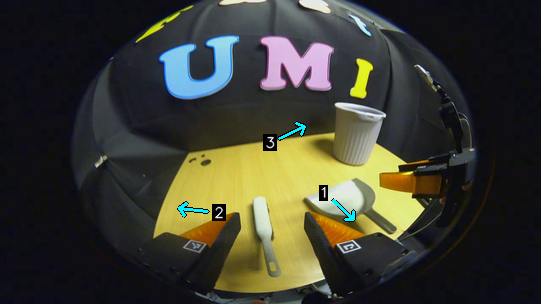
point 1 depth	0.268 m
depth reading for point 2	0.311 m
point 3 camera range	0.591 m
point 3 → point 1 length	0.476 m
